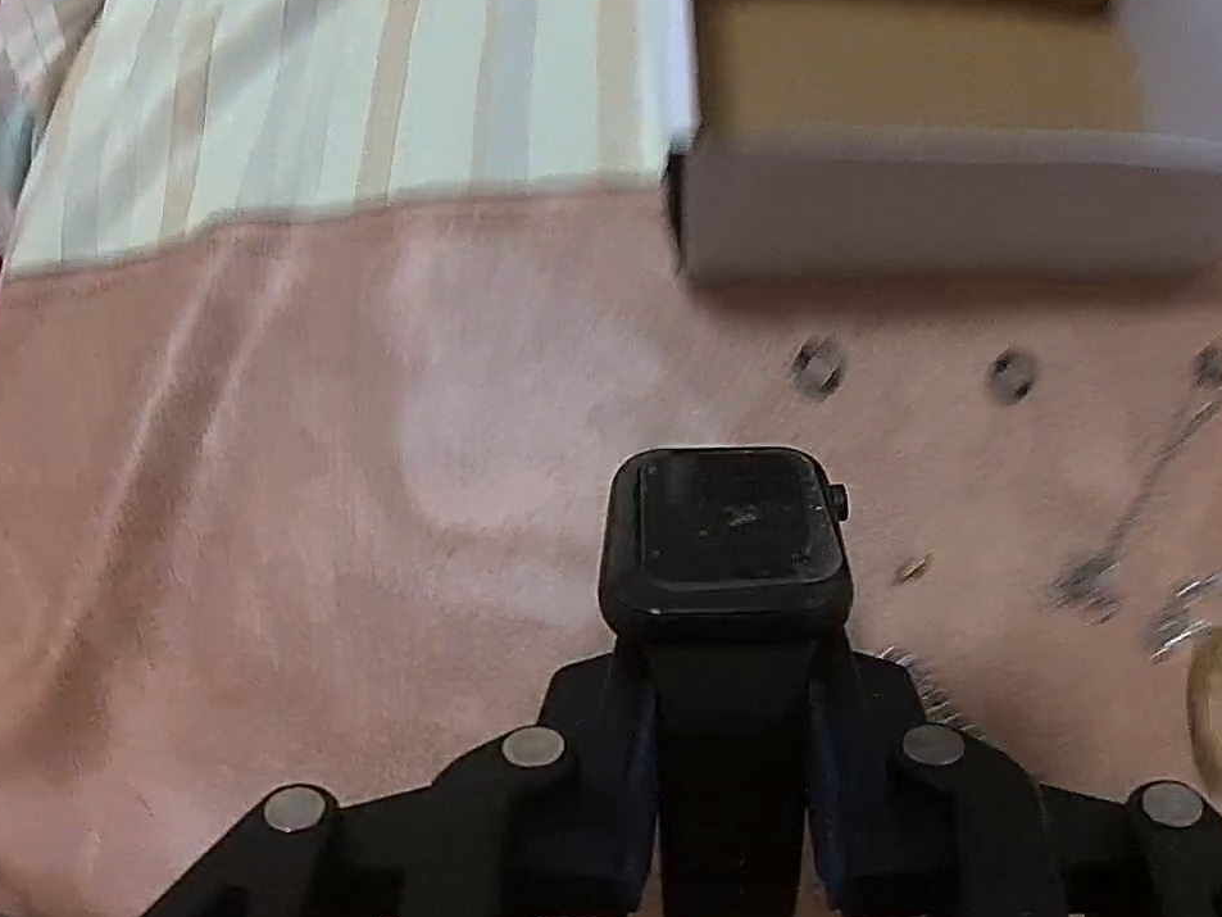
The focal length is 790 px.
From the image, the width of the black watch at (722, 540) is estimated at 32 millimetres.
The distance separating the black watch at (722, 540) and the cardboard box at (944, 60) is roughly 213 millimetres.
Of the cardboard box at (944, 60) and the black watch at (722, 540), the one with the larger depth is the cardboard box.
